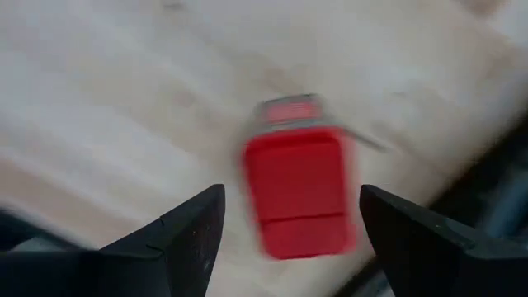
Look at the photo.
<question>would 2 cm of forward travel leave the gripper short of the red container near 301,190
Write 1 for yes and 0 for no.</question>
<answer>0</answer>
